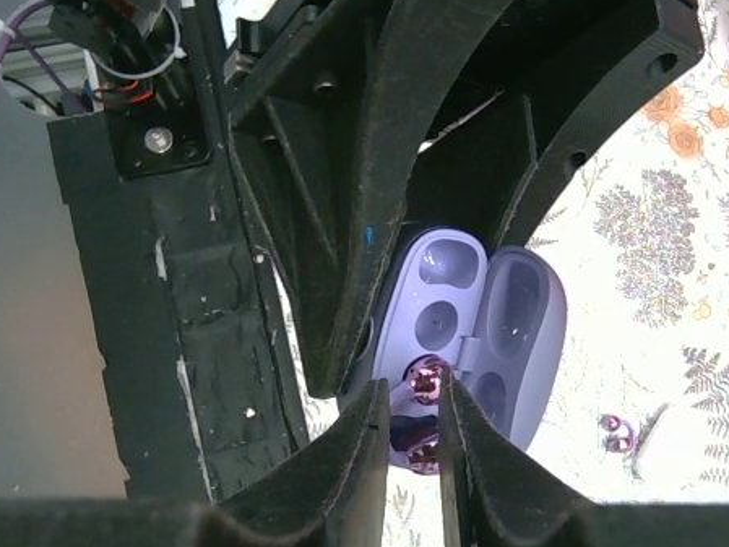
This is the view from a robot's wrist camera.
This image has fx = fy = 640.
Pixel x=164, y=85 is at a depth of 49.7 centimetres.
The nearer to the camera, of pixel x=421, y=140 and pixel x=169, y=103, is pixel x=421, y=140.
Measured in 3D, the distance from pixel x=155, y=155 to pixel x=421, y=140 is 39.2 centimetres.
